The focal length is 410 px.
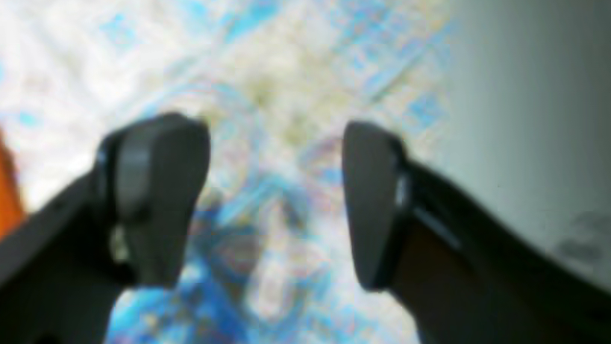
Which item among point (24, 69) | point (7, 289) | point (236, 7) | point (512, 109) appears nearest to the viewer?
point (7, 289)

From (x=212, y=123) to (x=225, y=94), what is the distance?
0.076 ft

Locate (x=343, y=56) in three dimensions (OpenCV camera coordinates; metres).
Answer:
(0.029, -0.092, 0.329)

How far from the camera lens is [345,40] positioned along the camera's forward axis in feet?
1.087

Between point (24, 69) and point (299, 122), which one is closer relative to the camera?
point (24, 69)

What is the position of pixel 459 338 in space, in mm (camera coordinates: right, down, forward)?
(26, 29, 74)

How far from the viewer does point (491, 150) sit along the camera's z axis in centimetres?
40.0

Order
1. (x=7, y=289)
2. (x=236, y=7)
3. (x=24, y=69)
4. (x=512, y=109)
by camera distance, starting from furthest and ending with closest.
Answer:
(x=512, y=109), (x=236, y=7), (x=24, y=69), (x=7, y=289)

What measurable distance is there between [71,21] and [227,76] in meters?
0.102

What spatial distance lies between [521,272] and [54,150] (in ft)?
0.770

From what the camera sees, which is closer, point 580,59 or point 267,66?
point 267,66

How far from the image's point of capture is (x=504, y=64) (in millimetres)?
420

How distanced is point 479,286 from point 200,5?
0.265 metres

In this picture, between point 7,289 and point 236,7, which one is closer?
point 7,289

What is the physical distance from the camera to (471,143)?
0.388m

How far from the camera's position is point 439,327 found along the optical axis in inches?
3.17

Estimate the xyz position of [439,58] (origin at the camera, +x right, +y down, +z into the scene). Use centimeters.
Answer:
(11.7, -10.1, 37.8)

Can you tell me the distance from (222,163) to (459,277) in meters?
0.219

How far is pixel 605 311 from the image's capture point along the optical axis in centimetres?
5.8

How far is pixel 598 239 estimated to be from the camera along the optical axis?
46.3 cm

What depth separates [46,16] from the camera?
0.220 m

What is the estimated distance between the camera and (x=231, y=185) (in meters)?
0.276

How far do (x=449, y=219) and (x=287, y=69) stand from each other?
0.244 metres
